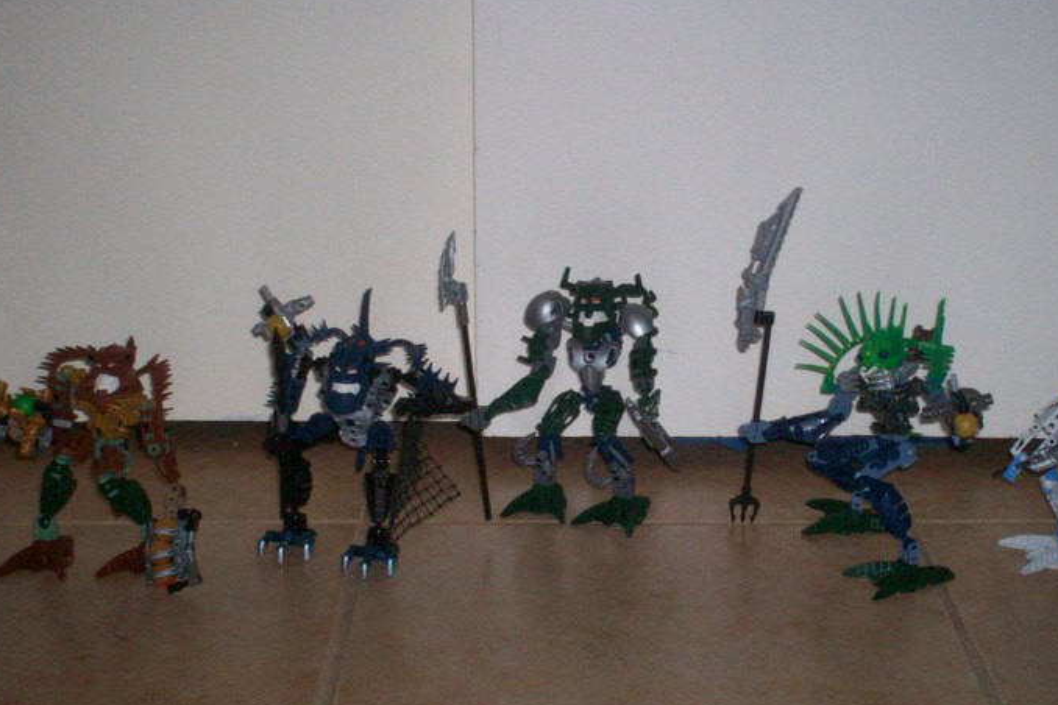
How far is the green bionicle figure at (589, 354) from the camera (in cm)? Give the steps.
Edges: (566, 269), (566, 519)
Physical size ≈ 17.6 cm
Apparent size = 519 - 269 = 250 px
Focal length ≈ 1970 px
Depth = focal length × physical size / apparent size = 1970 × 17.6 / 250 = 138.7 cm
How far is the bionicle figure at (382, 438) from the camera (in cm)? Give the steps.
Edges: (366, 289), (366, 571)
Physical size ≈ 18.7 cm
Apparent size = 571 - 289 = 282 px
Depth = focal length × physical size / apparent size = 1970 × 18.7 / 282 = 130.6 cm
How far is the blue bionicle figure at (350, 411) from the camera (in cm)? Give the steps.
Edges: (367, 288), (367, 571)
Physical size ≈ 18.8 cm
Apparent size = 571 - 288 = 283 px
Depth = focal length × physical size / apparent size = 1970 × 18.8 / 283 = 130.9 cm
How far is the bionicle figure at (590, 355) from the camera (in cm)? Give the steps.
Edges: (565, 270), (563, 520)
Physical size ≈ 17.6 cm
Apparent size = √((565 - 563)² + (520 - 270)²) = 250 px
Depth = focal length × physical size / apparent size = 1970 × 17.6 / 250 = 138.7 cm
